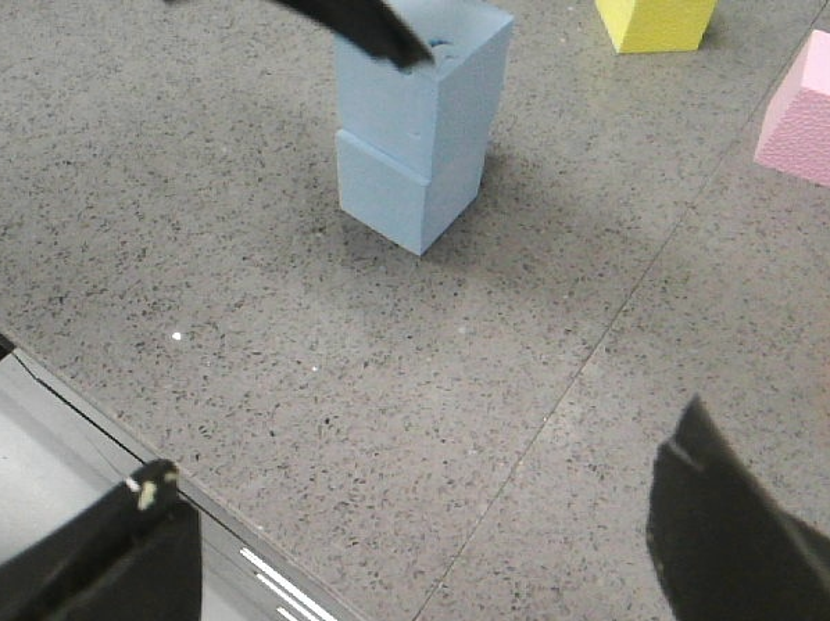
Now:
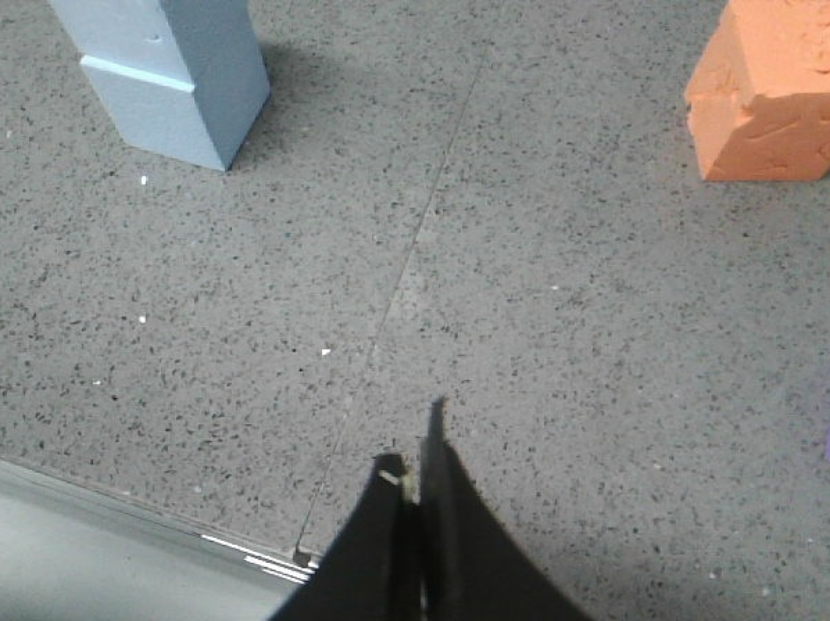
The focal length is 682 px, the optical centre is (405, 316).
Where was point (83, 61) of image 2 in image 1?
[339, 133]
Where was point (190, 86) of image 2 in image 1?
[426, 181]
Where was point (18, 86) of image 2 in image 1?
[260, 131]
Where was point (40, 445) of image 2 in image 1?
[196, 457]
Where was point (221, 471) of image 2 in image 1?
[350, 537]
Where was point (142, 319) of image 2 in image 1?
[314, 368]
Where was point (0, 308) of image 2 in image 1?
[195, 320]
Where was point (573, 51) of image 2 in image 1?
[772, 237]
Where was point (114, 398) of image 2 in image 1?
[272, 434]
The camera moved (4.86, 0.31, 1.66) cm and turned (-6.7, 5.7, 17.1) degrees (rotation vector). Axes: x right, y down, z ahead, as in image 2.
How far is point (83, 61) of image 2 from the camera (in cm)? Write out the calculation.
Match in image 1: (339, 133)
Lens distortion: small
With the camera's turn undone = (339, 133) rotated by (6.7, -5.7, -17.1) degrees = (200, 81)
Shift in x = 200 − 83 = 117 px
Pixels from centre = 200 − 405 = -205 px
Depth = (focal length × move right − pixels from centre × move ahead) / shift = (682 × 4.86 − (-205) × 1.66) / 117 = (3314.52 − (-340.3)) / 117 = 3654.82 / 117 = 31.2 cm
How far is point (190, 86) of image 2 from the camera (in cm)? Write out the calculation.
Match in image 1: (426, 181)
Lens distortion: small
With the camera's turn undone = (426, 181) rotated by (6.7, -5.7, -17.1) degrees = (304, 106)
Shift in x = 304 − 190 = 114 px
Pixels from centre = 304 − 405 = -101 px
Depth = (focal length × move right − pixels from centre × move ahead) / shift = (682 × 4.86 − (-101) × 1.66) / 114 = (3314.52 − (-167.66)) / 114 = 3482.18 / 114 = 30.5 cm
